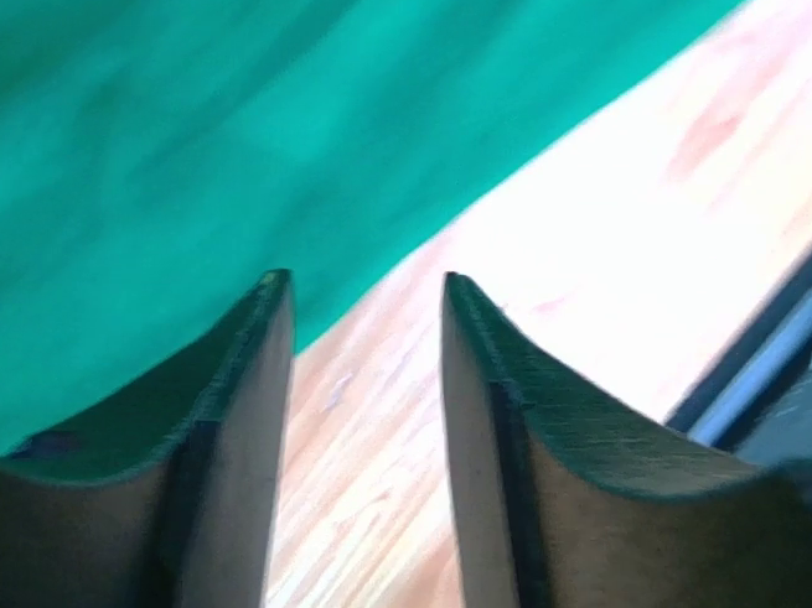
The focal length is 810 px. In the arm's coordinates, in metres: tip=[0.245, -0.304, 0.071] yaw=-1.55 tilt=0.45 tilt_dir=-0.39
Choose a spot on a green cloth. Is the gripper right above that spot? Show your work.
Green cloth: pixel (87, 25)
Going straight down, the gripper lands at: (322, 162)
Error right in the picture: about -0.050 m
Error up in the picture: about 0.038 m
Picture right, in the arm's axes = (cos(yaw), sin(yaw)) = (cos(-1.55), sin(-1.55)) = (0.021, -1.000)
Picture up, in the arm's axes = (-sin(yaw), cos(yaw)) = (1.000, 0.021)
Move = error right * picture right + error up * picture up = -0.050 * (0.021, -1.000) + 0.038 * (1.000, 0.021) = (0.037, 0.051) m
Goal = tip + move = (0.245, -0.304) + (0.037, 0.051) = (0.282, -0.253) m
Length of the move = sqrt(0.037^2 + 0.051^2) = 0.063 m
Lined up (within 0.02 m)? 0.063 >= 0.02, so no
